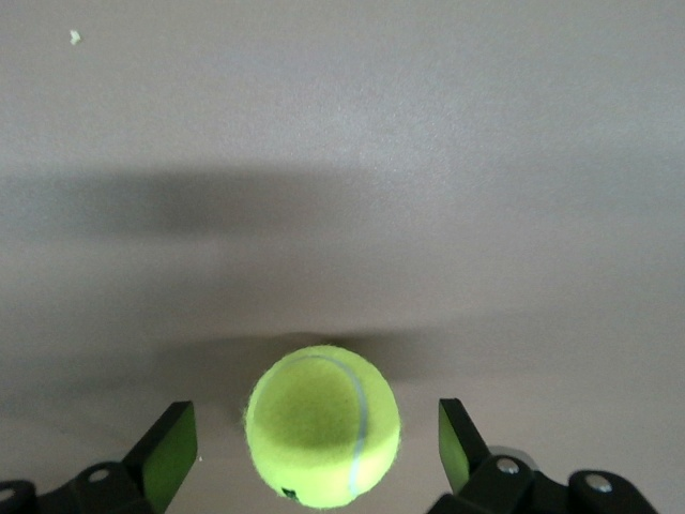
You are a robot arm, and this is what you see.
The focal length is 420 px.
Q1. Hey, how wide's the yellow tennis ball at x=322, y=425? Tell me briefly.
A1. The span of the yellow tennis ball at x=322, y=425 from edge to edge is 6.4 cm.

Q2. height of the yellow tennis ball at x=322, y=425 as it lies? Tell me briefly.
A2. The yellow tennis ball at x=322, y=425 rises 5.6 cm from the table.

